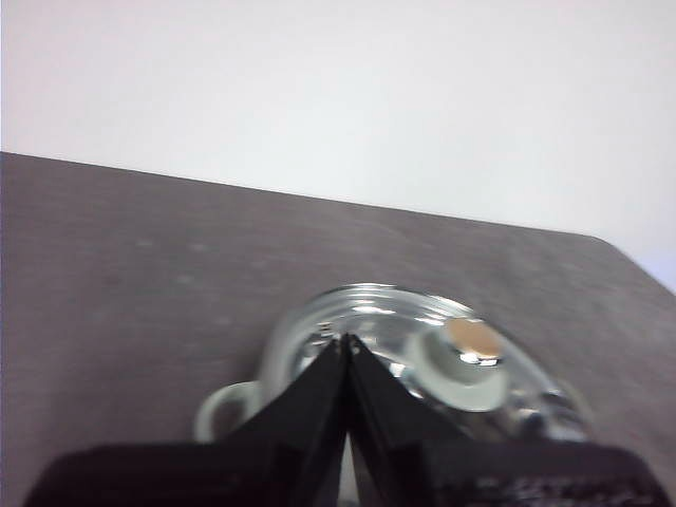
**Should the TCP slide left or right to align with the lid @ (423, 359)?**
right

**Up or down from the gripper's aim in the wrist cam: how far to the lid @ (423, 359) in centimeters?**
down: 9.9

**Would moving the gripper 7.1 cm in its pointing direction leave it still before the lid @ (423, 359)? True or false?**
True.

